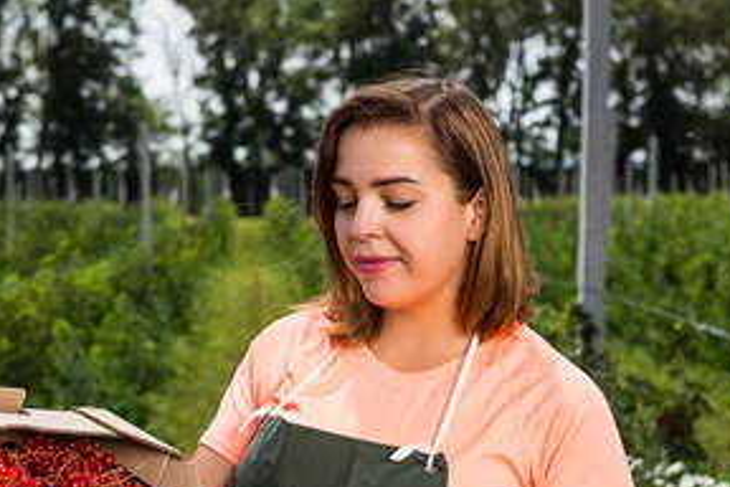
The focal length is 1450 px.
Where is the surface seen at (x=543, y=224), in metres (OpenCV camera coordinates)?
(2.95, -0.31, 24.11)

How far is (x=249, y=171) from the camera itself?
163 feet

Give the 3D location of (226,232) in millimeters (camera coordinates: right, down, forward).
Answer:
(-3442, -282, 36029)

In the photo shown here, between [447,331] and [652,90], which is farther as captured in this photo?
[652,90]

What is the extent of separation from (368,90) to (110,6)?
180 feet

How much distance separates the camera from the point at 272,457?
6.38 feet

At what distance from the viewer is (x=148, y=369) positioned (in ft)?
35.3

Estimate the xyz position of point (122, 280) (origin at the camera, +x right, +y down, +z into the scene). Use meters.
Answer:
(-2.44, 0.37, 14.53)

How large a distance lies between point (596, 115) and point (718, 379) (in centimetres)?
511

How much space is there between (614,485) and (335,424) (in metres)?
0.39

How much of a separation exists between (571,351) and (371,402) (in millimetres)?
4343

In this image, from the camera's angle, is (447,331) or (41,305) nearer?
(447,331)

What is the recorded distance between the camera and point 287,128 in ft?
180

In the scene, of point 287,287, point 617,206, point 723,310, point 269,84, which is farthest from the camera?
point 269,84

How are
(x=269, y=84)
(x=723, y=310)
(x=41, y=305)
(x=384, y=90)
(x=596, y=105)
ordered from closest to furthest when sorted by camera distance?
(x=384, y=90) → (x=596, y=105) → (x=41, y=305) → (x=723, y=310) → (x=269, y=84)

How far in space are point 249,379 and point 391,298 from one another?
1.14ft

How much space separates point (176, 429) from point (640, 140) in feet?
165

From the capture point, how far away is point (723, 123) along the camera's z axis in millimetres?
57598

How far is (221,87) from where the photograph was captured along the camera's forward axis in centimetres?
5782

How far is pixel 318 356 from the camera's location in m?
2.08

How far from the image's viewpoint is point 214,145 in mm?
55672

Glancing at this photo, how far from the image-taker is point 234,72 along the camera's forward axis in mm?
58571

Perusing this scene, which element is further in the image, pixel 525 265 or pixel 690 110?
pixel 690 110
